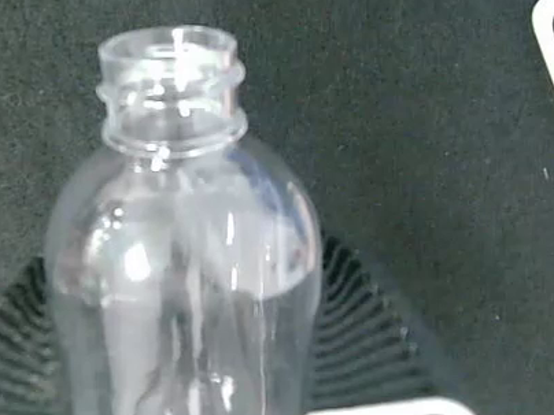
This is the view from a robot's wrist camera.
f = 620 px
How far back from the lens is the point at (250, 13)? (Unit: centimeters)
I'd estimate 16.7 centimeters.
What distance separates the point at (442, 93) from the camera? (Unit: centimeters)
The camera is 18.1 centimeters from the point at (442, 93).
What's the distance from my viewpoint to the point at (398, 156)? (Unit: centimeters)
It's about 18.2 centimeters away.
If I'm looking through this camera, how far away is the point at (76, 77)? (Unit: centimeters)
The point at (76, 77) sits about 16.2 centimeters away.
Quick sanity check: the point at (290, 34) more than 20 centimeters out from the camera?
No.
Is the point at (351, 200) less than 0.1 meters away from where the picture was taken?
No.
